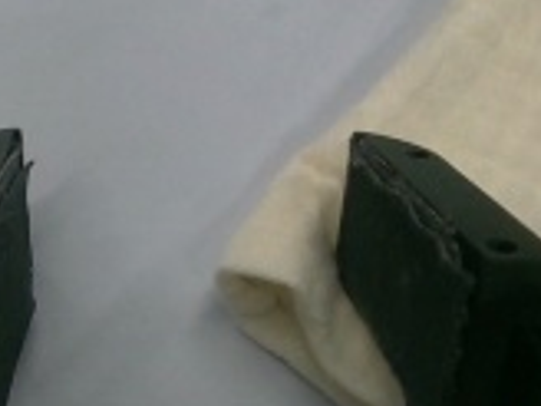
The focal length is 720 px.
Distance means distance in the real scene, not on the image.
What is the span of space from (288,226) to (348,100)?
0.038 meters

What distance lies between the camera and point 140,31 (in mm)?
130

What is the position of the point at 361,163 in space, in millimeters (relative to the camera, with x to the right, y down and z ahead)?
(11, -5, 97)

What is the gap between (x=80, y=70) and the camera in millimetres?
123

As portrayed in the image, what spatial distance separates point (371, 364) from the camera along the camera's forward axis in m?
0.096

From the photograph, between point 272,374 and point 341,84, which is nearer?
point 272,374

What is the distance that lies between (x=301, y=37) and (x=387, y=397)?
0.226 ft

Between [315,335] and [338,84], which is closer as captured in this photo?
[315,335]

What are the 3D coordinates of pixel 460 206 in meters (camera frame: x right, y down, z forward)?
(0.020, 0.000, 0.083)

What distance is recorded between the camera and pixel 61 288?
0.341ft

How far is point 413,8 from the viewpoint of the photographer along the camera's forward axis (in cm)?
14.6

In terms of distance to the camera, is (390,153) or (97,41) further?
(97,41)

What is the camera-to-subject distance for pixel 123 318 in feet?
0.341

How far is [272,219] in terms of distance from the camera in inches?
4.10

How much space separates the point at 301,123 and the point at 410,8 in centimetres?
3.7

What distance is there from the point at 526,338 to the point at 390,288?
1.7 cm

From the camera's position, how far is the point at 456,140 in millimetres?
118

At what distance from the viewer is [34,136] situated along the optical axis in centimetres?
11.5

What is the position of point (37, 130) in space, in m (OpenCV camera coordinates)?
(-0.039, -0.012, 0.115)

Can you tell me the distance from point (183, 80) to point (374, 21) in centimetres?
4.0

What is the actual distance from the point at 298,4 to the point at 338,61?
1.5cm
